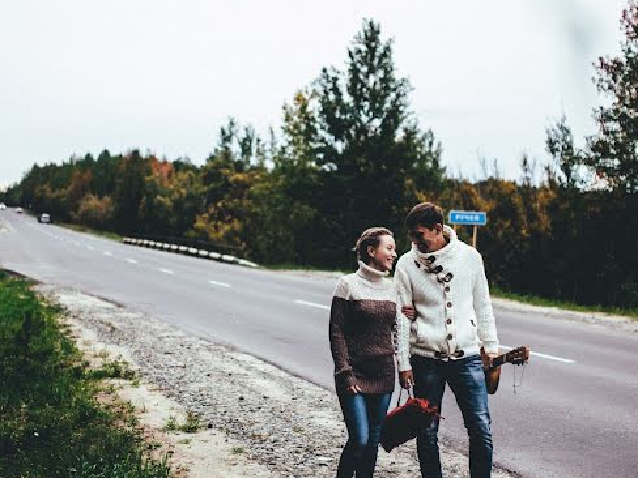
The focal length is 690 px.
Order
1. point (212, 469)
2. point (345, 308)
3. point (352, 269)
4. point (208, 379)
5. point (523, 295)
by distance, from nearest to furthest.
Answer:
point (345, 308), point (212, 469), point (208, 379), point (523, 295), point (352, 269)

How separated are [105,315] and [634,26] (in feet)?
53.1

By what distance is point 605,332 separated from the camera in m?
13.3

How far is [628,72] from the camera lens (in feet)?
63.0

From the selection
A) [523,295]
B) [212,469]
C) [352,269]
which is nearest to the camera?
[212,469]

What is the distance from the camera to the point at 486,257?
885 inches

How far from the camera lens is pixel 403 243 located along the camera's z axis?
27.6m

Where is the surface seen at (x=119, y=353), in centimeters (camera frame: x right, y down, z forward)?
(-274, 157, 922)

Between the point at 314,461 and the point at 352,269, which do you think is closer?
the point at 314,461

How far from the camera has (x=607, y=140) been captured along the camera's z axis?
20045mm

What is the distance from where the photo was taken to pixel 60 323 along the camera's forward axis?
11.6 metres

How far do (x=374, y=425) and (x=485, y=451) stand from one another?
2.34 feet

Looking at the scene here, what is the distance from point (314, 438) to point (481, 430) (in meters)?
2.02

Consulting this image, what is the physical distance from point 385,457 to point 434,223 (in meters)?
2.25

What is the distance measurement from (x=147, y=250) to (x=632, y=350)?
37.4 m

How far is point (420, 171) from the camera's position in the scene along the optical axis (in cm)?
3353

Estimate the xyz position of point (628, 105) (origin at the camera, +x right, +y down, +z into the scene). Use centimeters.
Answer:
(840, -364, 1946)

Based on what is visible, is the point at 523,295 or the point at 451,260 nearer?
the point at 451,260

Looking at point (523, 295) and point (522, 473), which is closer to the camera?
point (522, 473)

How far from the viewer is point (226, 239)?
1778 inches

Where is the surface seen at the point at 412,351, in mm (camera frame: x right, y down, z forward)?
(570, 700, 4262)

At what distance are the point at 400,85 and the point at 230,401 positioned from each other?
97.7 feet

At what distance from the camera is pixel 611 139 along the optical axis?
20.0 meters
